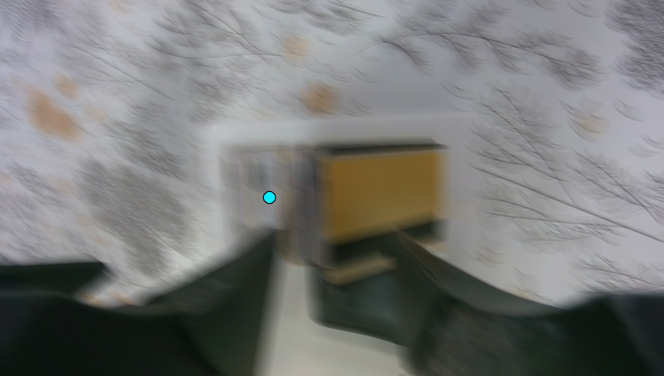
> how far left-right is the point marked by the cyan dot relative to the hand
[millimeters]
left: 29 millimeters
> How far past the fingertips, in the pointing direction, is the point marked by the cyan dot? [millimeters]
15 millimeters
